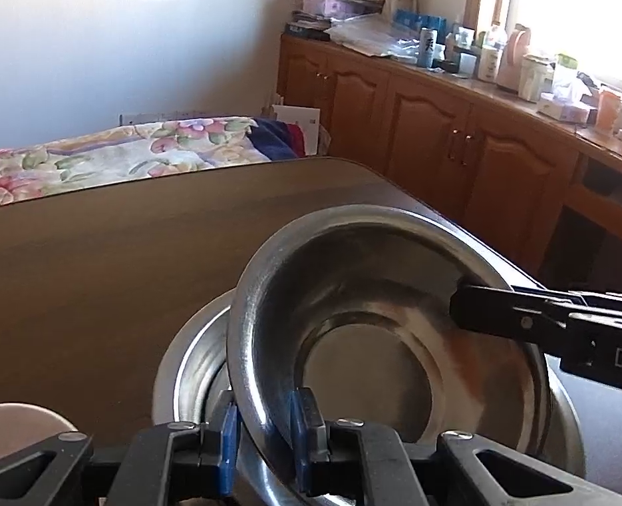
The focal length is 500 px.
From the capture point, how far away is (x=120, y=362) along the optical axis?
24.9 cm

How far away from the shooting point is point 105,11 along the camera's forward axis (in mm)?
1713

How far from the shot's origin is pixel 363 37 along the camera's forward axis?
1.761 meters

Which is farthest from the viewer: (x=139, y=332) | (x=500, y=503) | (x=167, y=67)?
(x=167, y=67)

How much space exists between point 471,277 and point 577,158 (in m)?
1.149

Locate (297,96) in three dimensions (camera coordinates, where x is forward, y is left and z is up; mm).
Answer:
(2169, 52, 706)

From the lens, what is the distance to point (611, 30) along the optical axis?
54.43 inches

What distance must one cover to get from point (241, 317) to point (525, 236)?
1315mm

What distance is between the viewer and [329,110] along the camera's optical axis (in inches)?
78.52

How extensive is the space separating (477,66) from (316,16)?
2.477 feet

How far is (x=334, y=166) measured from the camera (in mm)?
535

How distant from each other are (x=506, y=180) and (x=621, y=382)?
4.332 feet

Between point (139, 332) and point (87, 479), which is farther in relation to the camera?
point (139, 332)

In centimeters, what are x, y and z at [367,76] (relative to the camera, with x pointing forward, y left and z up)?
(176.1, -21.7, 65.8)

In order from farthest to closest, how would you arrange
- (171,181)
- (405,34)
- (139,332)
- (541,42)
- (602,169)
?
(405,34) → (541,42) → (602,169) → (171,181) → (139,332)

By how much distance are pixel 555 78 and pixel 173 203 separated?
145.1 centimetres

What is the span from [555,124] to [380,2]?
1.151m

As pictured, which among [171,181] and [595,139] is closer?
[171,181]

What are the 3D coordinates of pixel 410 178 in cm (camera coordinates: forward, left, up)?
(167.2, -34.4, 25.8)

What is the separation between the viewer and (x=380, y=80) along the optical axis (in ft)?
5.597

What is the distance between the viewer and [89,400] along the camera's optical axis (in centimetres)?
22.2

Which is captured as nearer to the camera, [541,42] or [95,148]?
[95,148]

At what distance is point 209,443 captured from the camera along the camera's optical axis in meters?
0.101
